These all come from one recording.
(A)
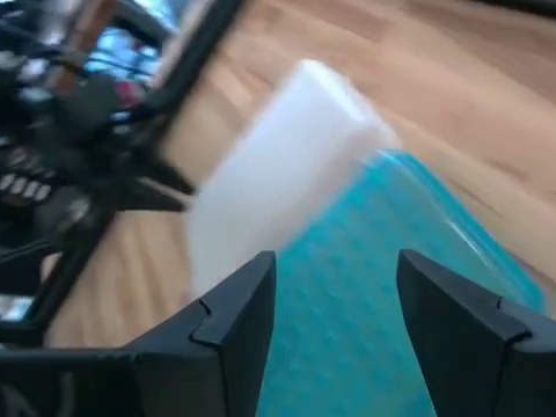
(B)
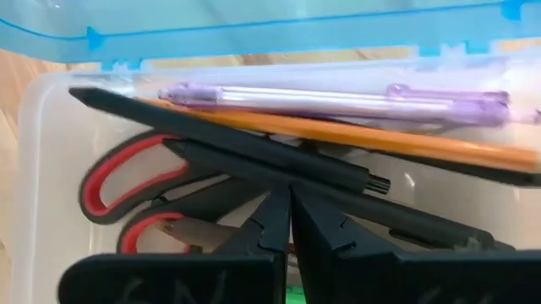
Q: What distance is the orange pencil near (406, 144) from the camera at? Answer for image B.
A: 3.6 inches.
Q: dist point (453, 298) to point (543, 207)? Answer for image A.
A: 6.4 inches.
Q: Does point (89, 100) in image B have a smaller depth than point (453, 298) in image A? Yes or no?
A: No.
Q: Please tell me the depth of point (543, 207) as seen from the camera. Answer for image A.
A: 7.6 inches.
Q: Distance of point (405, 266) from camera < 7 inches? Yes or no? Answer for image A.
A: Yes.
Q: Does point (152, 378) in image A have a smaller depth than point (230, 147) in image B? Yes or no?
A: Yes.
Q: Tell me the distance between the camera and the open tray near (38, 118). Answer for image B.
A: 6.1 inches.
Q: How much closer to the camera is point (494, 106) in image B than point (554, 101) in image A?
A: 4.2 inches.
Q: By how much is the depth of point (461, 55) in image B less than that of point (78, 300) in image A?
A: 20.3 inches.
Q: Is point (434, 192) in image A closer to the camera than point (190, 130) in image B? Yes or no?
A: No.
